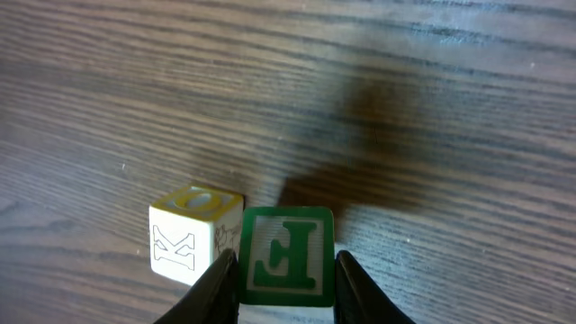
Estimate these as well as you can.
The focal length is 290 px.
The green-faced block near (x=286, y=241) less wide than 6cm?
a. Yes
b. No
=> a
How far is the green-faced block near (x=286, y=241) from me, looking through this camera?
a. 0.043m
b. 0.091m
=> b
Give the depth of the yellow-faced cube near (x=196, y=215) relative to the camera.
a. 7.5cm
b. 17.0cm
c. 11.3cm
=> c
